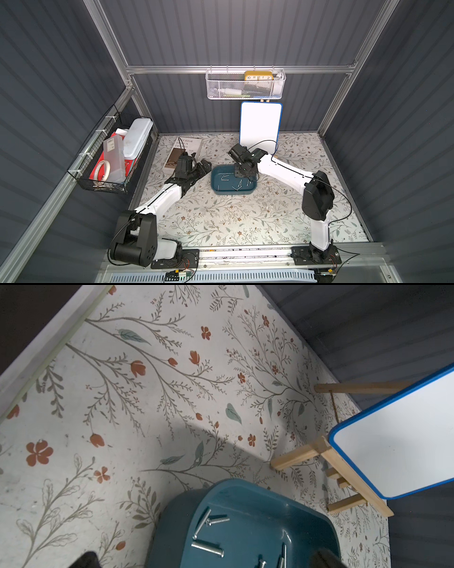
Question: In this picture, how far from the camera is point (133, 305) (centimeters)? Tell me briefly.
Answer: Maybe 21.4 centimeters.

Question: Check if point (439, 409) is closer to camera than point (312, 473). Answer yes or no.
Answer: Yes

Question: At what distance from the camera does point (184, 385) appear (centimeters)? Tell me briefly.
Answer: Looks like 24.3 centimeters.

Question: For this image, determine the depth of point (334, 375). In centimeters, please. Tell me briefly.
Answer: Maybe 60.7 centimeters.

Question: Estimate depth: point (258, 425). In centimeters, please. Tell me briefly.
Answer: Around 32.6 centimeters.

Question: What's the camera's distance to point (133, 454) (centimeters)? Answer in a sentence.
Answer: It's roughly 19.2 centimeters from the lens.

